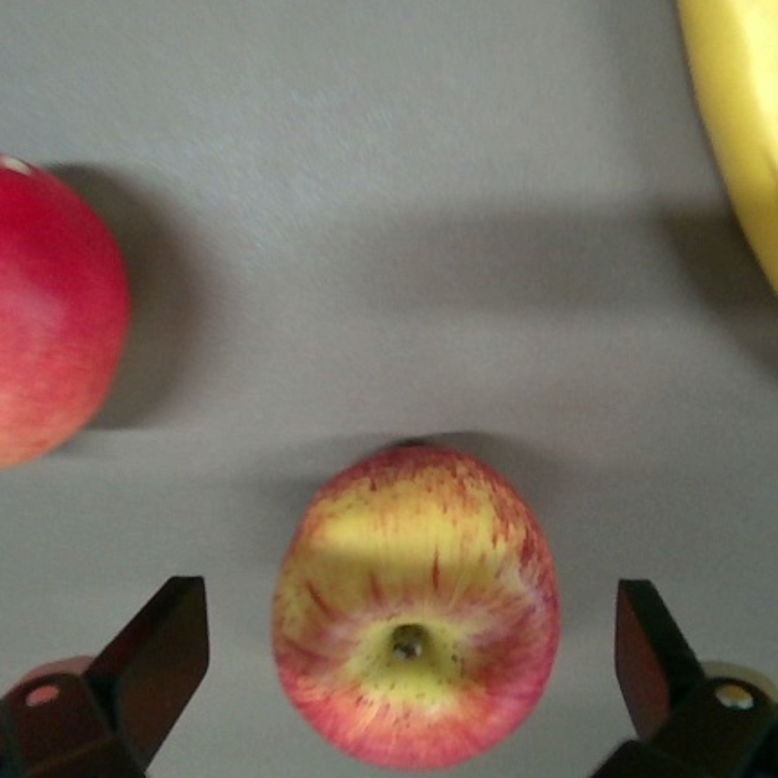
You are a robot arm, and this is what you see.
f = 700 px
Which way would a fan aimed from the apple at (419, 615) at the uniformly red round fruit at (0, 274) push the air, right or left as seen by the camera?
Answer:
left
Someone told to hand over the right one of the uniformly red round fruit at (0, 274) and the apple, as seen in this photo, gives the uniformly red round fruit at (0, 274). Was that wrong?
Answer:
yes
